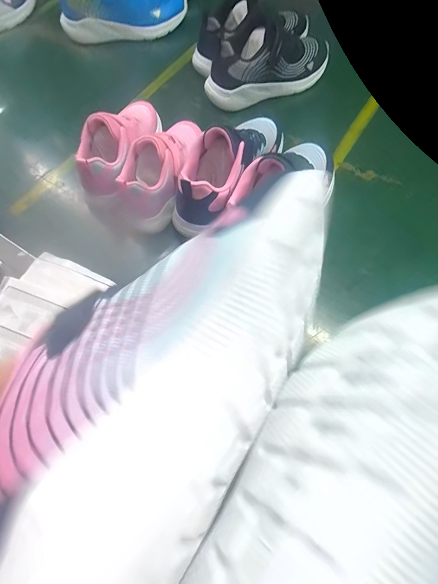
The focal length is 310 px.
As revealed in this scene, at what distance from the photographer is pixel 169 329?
123 millimetres

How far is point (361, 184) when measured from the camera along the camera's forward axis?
0.471m

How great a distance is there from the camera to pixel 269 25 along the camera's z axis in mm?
458

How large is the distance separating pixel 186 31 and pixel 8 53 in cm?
37.2

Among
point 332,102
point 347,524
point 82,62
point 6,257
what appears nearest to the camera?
point 347,524

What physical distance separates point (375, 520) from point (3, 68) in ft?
3.070

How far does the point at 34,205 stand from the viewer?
1.524ft

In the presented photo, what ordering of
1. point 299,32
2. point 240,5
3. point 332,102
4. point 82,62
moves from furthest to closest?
1. point 332,102
2. point 82,62
3. point 299,32
4. point 240,5

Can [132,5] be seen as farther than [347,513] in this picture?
Yes

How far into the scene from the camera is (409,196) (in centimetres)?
45.7

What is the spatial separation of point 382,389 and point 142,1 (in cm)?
77.3

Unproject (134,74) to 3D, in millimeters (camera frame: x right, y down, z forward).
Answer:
(-195, -504, 720)

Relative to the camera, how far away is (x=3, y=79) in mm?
680

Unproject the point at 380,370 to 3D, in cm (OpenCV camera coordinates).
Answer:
(7.1, 3.5, 13.6)

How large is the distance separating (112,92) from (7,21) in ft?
0.721

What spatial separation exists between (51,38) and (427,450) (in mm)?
851

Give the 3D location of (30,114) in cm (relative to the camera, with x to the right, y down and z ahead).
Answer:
(-46.0, -43.3, 75.6)

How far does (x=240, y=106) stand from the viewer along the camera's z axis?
1.740ft

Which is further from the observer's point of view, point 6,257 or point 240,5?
point 240,5

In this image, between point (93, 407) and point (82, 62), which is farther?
point (82, 62)

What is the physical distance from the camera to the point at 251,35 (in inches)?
19.32

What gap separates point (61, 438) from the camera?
4.31 inches

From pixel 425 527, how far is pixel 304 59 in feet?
2.063
